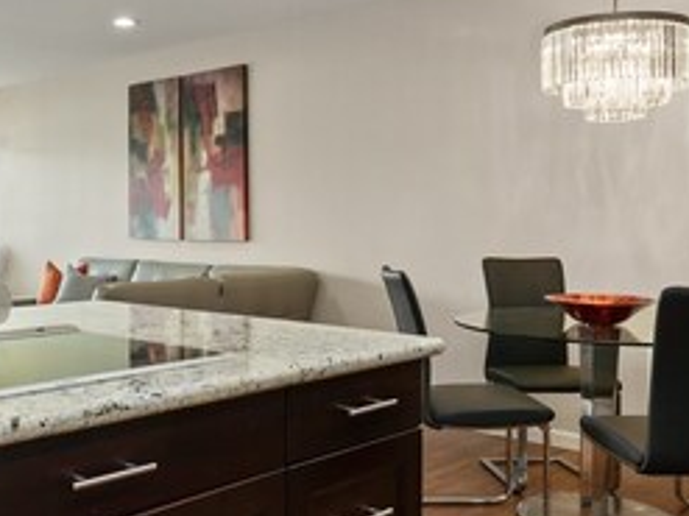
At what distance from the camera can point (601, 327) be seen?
3451 millimetres

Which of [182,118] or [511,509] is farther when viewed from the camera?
[182,118]

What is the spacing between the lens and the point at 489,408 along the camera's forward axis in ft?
11.1

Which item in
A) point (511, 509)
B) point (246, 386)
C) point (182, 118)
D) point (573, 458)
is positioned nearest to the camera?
point (246, 386)

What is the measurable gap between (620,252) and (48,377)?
3.53 metres

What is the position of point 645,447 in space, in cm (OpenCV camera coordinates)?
(90, 58, 290)

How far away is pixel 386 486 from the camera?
1949mm

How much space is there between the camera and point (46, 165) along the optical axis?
7.46 metres

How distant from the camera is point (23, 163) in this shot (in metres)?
7.65

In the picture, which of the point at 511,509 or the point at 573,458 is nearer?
the point at 511,509

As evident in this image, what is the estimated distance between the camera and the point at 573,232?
181 inches

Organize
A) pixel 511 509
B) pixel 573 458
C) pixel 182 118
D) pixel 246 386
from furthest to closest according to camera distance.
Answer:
pixel 182 118 > pixel 573 458 > pixel 511 509 > pixel 246 386

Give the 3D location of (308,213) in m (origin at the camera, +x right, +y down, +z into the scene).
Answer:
(-0.26, -0.30, 5.67)

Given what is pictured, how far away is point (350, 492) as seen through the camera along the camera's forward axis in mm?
1841

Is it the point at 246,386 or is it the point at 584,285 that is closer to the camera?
the point at 246,386

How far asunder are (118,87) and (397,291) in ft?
13.3

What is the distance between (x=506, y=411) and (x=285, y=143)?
9.45 ft

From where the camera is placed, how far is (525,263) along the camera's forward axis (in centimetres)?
437

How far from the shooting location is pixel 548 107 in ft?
15.2

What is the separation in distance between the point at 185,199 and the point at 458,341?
2.43 metres

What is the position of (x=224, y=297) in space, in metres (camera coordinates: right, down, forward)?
(-0.74, 0.23, 5.09)

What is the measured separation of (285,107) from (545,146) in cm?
183

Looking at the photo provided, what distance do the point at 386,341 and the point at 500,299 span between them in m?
2.40
